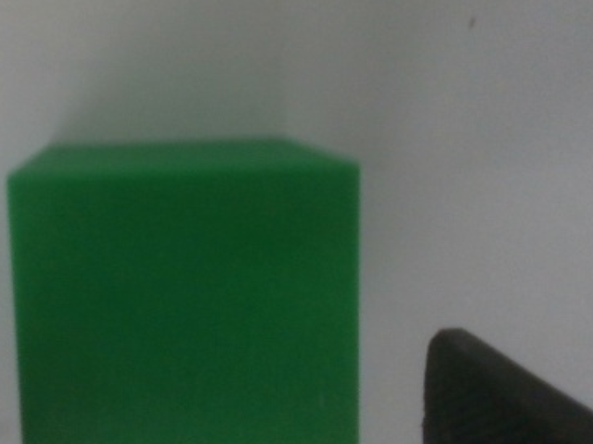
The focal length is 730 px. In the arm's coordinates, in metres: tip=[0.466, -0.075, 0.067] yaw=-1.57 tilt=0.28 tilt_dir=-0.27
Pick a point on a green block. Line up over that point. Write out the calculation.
Green block: pixel (188, 239)
Spot straight below the gripper: (216, 389)
Error right in the picture ≈ -0.004 m
Error up in the picture ≈ 0.026 m
Picture right, in the arm's axes = (cos(yaw), sin(yaw)) = (cos(-1.57), sin(-1.57)) = (0.001, -1.000)
Picture up, in the arm's axes = (-sin(yaw), cos(yaw)) = (1.000, 0.001)
Move = error right * picture right + error up * picture up = -0.004 * (0.001, -1.000) + 0.026 * (1.000, 0.001) = (0.026, 0.004) m
Goal = tip + move = (0.466, -0.075) + (0.026, 0.004) = (0.492, -0.071) m
Length of the move = sqrt(0.026^2 + 0.004^2) = 0.026 m
Lined up already (within 0.02 m)? 0.026 >= 0.02, so no
